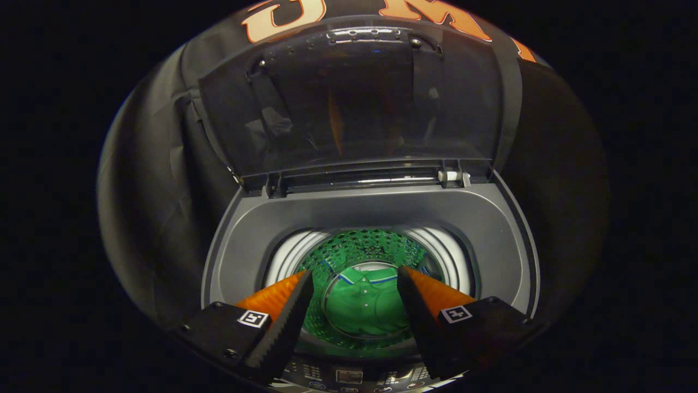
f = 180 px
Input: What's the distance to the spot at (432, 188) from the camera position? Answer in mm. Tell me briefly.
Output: The spot at (432, 188) appears at a camera distance of 167 mm.
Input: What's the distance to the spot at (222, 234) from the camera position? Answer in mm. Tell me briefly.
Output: The spot at (222, 234) appears at a camera distance of 159 mm.
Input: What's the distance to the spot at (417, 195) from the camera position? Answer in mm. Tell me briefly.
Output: The spot at (417, 195) appears at a camera distance of 166 mm.
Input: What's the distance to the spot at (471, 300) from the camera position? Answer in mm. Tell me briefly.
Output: The spot at (471, 300) appears at a camera distance of 72 mm.
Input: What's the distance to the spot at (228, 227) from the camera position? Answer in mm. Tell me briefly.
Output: The spot at (228, 227) appears at a camera distance of 166 mm.
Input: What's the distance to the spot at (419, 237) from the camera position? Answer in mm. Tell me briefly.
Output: The spot at (419, 237) appears at a camera distance of 204 mm.
